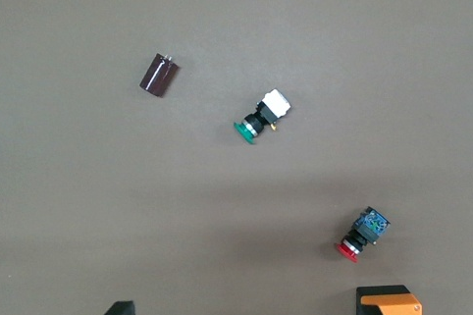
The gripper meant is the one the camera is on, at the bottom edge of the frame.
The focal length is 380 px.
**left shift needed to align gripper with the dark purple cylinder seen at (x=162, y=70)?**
Yes

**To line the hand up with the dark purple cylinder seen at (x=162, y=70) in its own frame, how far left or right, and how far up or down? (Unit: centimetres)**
Left 13.7 cm, up 15.8 cm

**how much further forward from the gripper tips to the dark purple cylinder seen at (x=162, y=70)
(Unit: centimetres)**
36.6 cm

